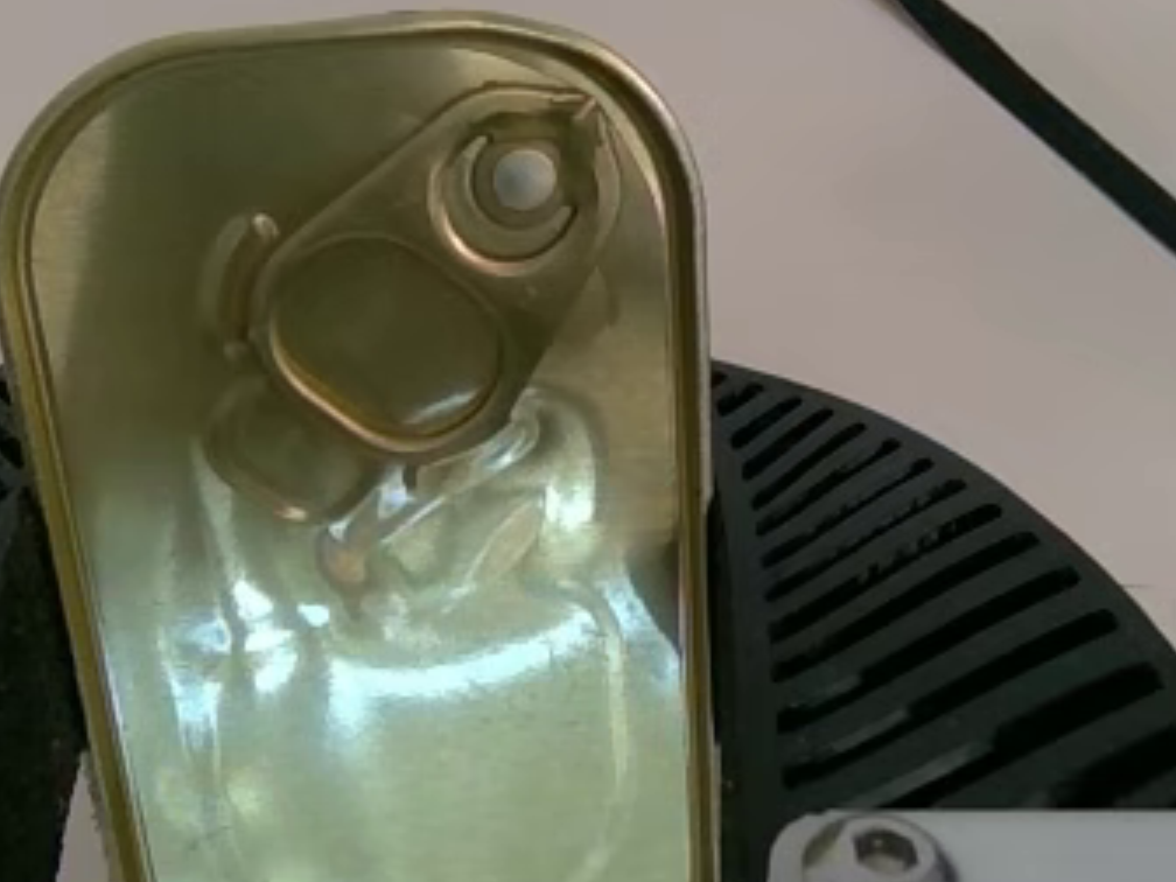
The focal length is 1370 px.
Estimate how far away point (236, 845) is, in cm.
11.2
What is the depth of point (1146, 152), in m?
0.47
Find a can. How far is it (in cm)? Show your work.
Position in the image: (344, 288)
Opposite edges: (57, 578), (705, 514)
Size in pixels = √((705 - 57)² + (578 - 514)²) = 651 px
Physical size ≈ 5.2 cm
Distance from the camera = focal length · physical size / size in pixels = 1370 · 5.2 / 651 = 10.9 cm
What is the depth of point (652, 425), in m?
0.11
